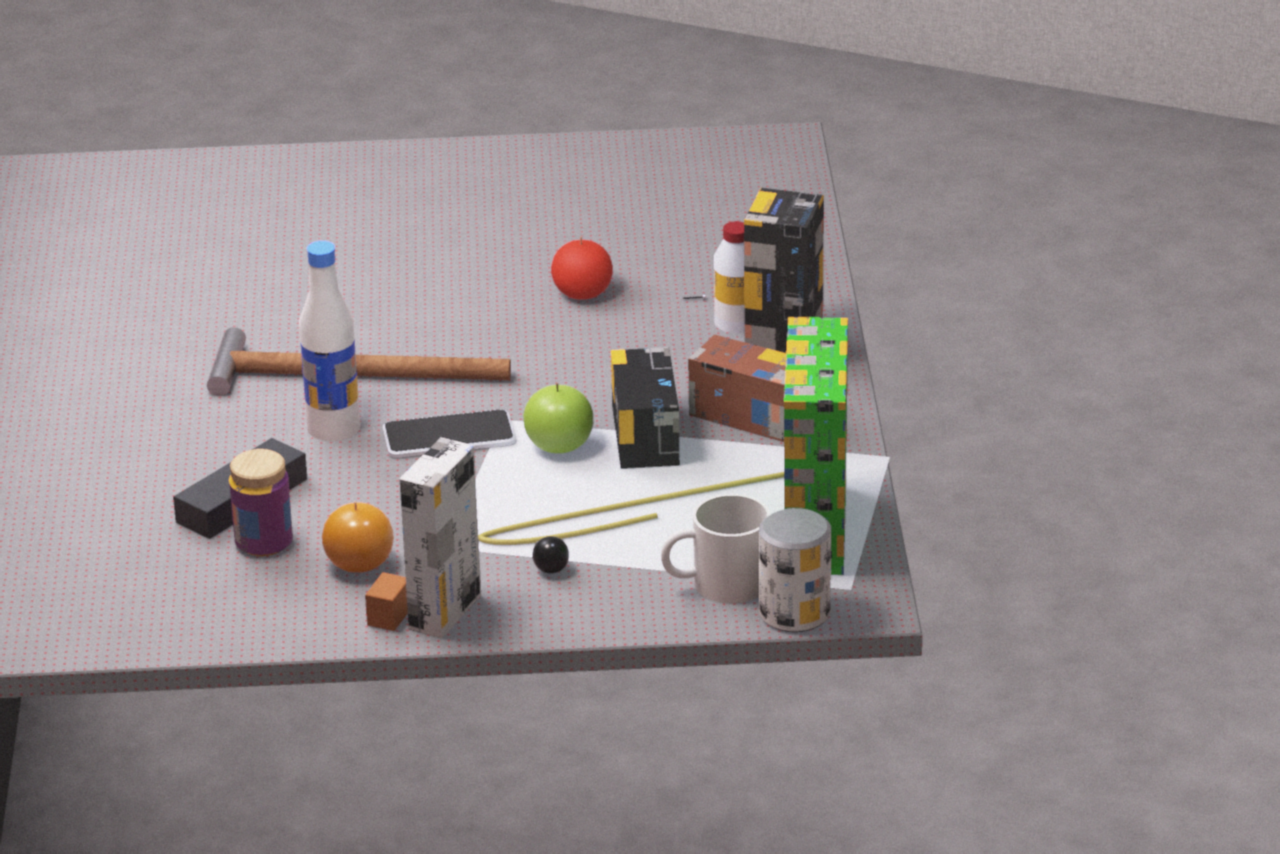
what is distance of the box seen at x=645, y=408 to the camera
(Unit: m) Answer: 4.25 metres
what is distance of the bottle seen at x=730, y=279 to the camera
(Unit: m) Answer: 4.50 metres
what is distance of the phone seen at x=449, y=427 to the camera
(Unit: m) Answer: 4.35 metres
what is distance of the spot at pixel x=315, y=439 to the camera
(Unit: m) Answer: 4.35 metres
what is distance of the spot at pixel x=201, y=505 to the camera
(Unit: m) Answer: 4.18 metres
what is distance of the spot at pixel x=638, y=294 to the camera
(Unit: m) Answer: 4.61 metres
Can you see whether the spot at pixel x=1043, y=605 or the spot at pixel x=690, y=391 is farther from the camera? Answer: the spot at pixel x=1043, y=605
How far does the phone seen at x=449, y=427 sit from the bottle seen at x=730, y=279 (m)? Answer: 0.39 metres
